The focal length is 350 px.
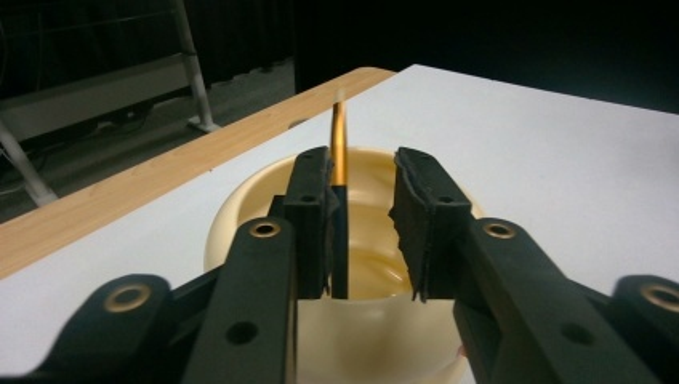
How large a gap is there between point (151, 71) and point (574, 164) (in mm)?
1760

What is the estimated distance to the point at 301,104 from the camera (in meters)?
0.491

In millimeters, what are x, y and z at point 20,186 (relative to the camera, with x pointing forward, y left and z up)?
(1471, 1363, 25)

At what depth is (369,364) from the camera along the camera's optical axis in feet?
0.294

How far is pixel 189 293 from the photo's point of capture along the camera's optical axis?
0.069m

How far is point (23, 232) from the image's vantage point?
0.903 ft

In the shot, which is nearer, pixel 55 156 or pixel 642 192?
pixel 642 192

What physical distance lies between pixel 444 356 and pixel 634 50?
712 millimetres

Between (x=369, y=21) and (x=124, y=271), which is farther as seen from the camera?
(x=369, y=21)

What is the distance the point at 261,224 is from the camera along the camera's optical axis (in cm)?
7.7

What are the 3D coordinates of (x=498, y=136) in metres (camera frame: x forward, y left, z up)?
(0.373, -0.171, 0.060)

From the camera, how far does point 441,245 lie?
7.9 centimetres

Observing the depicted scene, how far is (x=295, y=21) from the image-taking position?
1.356 m

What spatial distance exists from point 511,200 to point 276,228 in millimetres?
257

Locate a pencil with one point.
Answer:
(340, 192)

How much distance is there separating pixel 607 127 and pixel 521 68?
1.240 feet

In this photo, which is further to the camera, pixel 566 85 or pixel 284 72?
pixel 284 72

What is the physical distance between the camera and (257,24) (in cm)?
253.2
